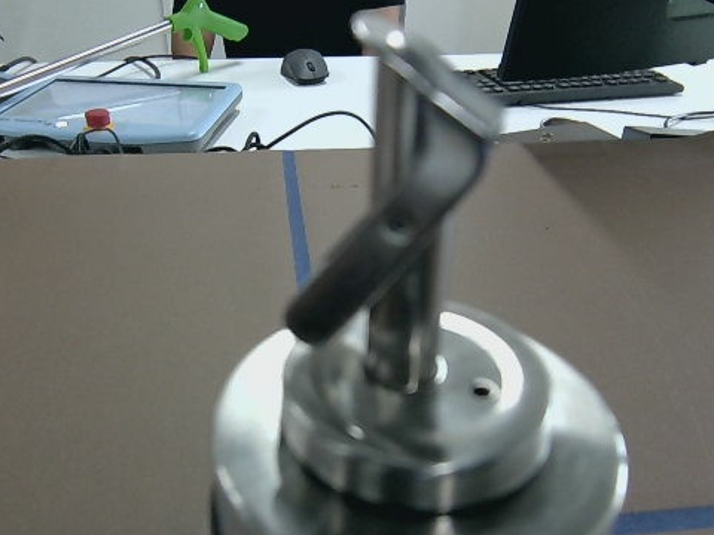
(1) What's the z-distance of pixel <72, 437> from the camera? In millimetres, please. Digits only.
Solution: 300
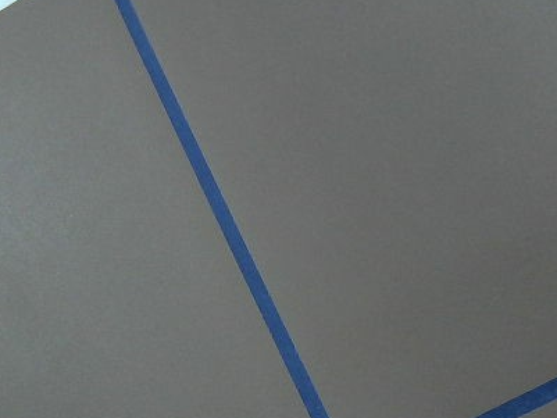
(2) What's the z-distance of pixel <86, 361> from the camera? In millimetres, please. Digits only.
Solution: 415
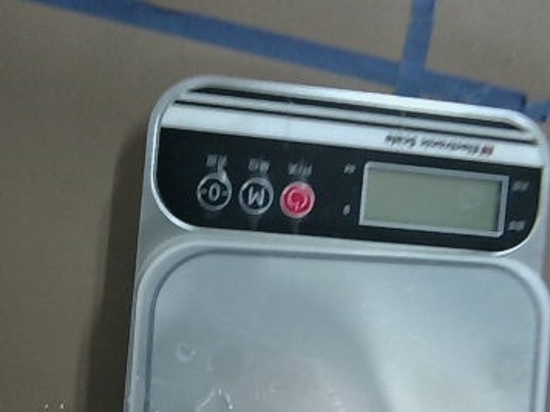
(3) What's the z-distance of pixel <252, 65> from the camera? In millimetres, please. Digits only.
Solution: 264
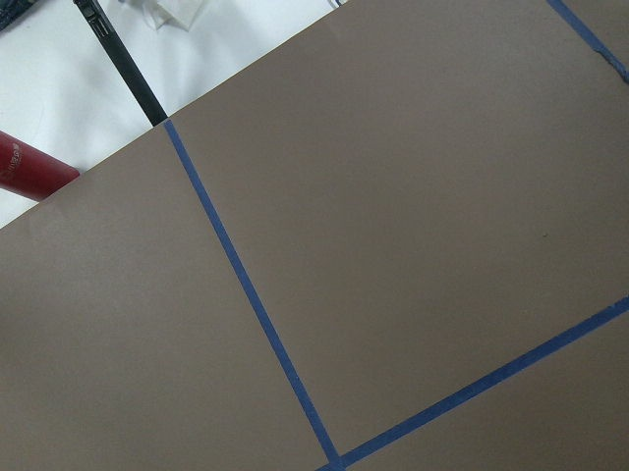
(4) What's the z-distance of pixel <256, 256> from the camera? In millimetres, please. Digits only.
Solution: 456
